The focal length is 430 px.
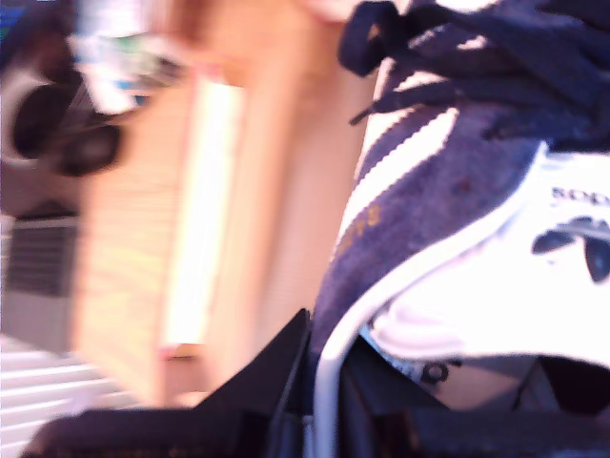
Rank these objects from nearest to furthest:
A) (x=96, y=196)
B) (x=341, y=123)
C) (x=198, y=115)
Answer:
(x=341, y=123)
(x=198, y=115)
(x=96, y=196)

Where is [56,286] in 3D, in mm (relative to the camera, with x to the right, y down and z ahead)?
(-392, 89, 673)

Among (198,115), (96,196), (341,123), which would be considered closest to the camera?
(341,123)

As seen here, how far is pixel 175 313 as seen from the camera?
490mm

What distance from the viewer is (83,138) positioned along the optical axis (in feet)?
2.082

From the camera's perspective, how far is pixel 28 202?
753 mm

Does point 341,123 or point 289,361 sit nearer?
point 289,361

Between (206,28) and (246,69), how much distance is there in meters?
0.145

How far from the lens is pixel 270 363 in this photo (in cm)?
9.6

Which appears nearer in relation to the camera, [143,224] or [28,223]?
[143,224]

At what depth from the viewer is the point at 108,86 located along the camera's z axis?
0.602 m

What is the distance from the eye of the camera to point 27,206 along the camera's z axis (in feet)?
2.488

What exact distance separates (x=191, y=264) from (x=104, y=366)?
21.4 cm

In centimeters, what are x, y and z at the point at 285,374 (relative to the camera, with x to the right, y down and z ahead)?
(-0.5, 3.0, 9.1)

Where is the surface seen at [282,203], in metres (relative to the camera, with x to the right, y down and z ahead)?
(-0.027, -0.025, 0.423)

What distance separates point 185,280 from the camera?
0.486 m

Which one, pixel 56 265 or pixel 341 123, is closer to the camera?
pixel 341 123

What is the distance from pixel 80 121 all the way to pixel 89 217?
144 mm

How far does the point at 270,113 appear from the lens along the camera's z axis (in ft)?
1.479

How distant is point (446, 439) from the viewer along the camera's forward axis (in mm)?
53

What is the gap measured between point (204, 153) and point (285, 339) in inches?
17.07

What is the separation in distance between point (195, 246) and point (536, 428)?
45.9cm

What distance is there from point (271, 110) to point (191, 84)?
7.39 inches
